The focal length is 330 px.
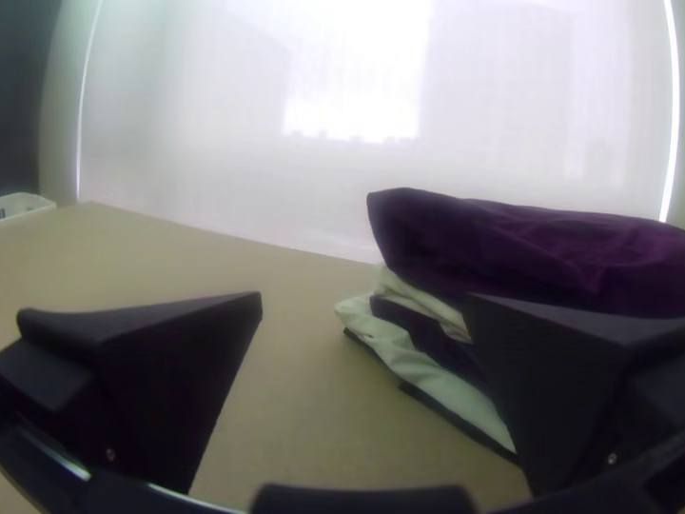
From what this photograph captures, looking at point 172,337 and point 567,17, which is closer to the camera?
point 172,337

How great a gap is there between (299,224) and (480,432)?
59.1 cm

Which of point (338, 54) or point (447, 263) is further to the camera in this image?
point (338, 54)

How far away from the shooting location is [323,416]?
0.244 meters

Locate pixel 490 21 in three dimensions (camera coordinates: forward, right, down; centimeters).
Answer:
(48.4, 29.7, -47.2)

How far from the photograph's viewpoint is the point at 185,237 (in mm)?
595

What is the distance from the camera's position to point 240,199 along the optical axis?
754 millimetres

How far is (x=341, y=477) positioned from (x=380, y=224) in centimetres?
22.2

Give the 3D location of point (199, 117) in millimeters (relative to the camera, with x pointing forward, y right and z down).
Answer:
(726, -375, -345)

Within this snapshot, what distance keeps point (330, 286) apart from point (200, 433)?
406mm

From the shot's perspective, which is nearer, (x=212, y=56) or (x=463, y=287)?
(x=463, y=287)

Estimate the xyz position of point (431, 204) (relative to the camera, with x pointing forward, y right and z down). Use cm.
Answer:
(27.3, 7.7, -4.5)

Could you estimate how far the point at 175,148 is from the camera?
2.531 feet

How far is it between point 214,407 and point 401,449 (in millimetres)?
185

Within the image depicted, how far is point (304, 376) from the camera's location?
0.289m

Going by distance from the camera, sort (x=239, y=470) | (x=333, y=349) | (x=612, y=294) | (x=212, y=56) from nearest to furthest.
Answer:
(x=612, y=294)
(x=239, y=470)
(x=333, y=349)
(x=212, y=56)

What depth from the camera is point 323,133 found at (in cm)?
65.4

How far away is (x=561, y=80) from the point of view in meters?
0.481

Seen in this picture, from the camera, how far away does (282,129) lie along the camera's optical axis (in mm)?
676

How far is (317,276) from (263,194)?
1.049 feet

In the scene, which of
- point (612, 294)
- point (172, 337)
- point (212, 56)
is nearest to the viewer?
point (172, 337)

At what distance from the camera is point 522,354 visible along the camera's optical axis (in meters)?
0.070

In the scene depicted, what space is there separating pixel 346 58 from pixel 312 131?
0.577 feet
